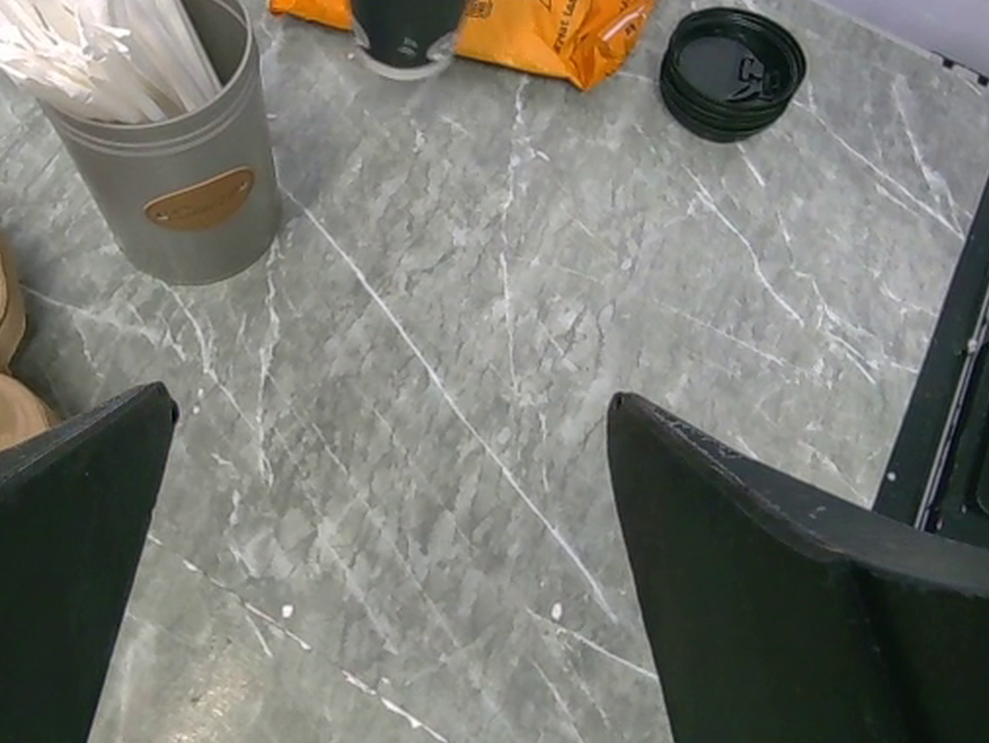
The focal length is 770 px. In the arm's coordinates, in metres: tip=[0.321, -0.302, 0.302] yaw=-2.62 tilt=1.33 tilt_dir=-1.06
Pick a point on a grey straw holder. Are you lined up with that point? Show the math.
Grey straw holder: pixel (186, 194)
Going straight down, the gripper lands at: (366, 583)
Offset right in the picture ~ -0.097 m
Offset up in the picture ~ 0.166 m
Picture right, in the arm's axes = (cos(yaw), sin(yaw)) = (cos(-2.62), sin(-2.62)) = (-0.867, -0.498)
Picture up, in the arm's axes = (-sin(yaw), cos(yaw)) = (0.498, -0.867)
Move = offset right * picture right + offset up * picture up = -0.097 * (-0.867, -0.498) + 0.166 * (0.498, -0.867) = (0.167, -0.096) m
Goal = tip + move = (0.321, -0.302) + (0.167, -0.096) = (0.488, -0.398) m
Length of the move = sqrt(0.167**2 + (-0.096)**2) = 0.193 m
Lined up (within 0.02 m)? 0.193 >= 0.02, so no
